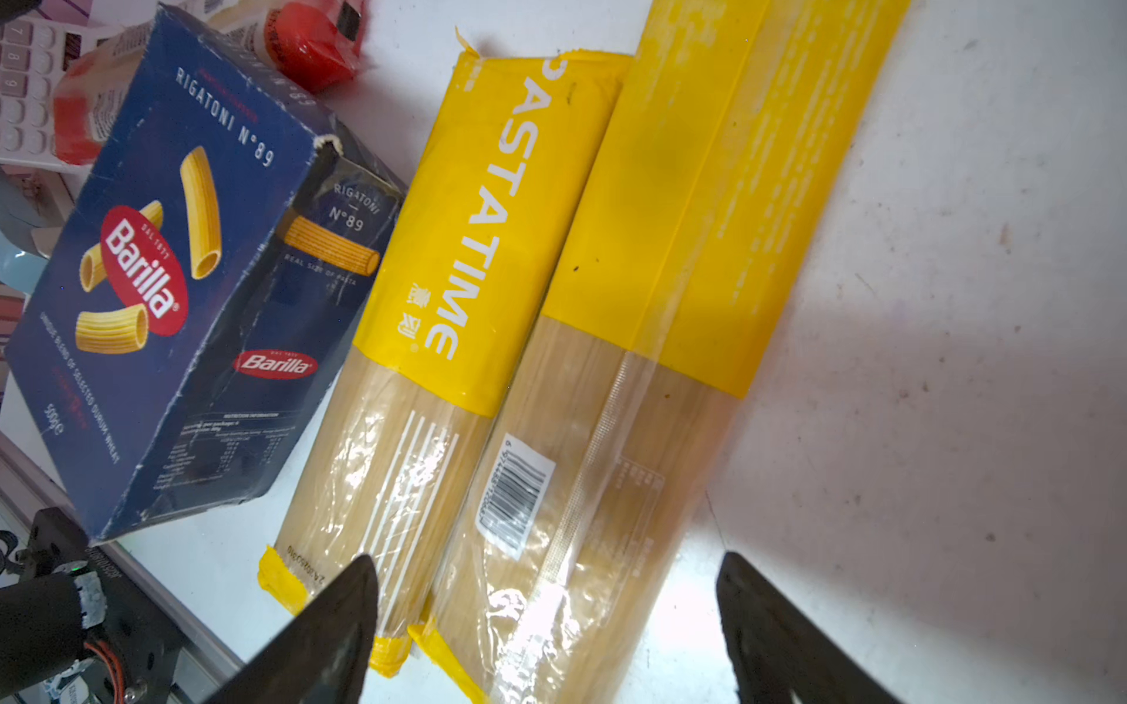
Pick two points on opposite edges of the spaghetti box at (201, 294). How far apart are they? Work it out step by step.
Physical span ~ 20.6 cm
Edges: (92, 537), (296, 85)
Span in pixels = sqrt((296 - 92)**2 + (537 - 85)**2) = 496 px
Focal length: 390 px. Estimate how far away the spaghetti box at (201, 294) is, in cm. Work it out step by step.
Distance from the camera = focal length * physical span / span in pixels = 390 * 20.6 / 496 = 16.2 cm
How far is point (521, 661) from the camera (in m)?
0.141
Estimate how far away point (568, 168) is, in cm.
16.0
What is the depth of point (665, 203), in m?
0.139
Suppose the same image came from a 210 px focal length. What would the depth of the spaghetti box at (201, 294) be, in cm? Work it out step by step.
Distance from the camera = focal length * physical span / span in pixels = 210 * 20.6 / 496 = 8.7 cm
